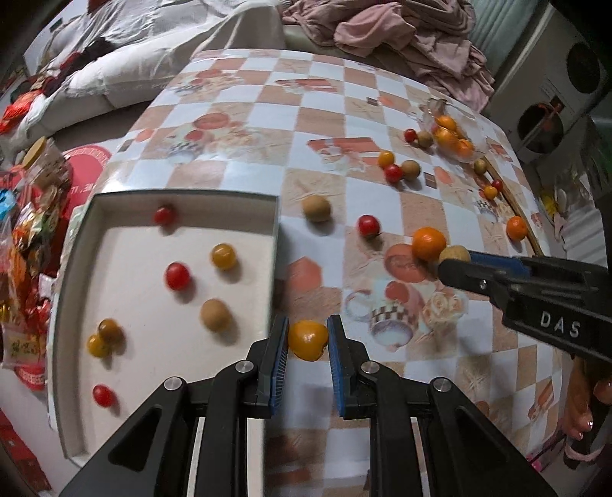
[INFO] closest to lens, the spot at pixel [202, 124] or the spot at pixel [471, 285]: The spot at pixel [471, 285].
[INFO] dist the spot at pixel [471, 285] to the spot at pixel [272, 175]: 21.2 centimeters.
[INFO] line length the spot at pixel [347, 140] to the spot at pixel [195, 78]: 31.7 centimeters.
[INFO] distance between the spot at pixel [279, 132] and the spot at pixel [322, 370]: 27.1 centimeters.
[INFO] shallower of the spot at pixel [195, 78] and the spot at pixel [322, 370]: The spot at pixel [322, 370].
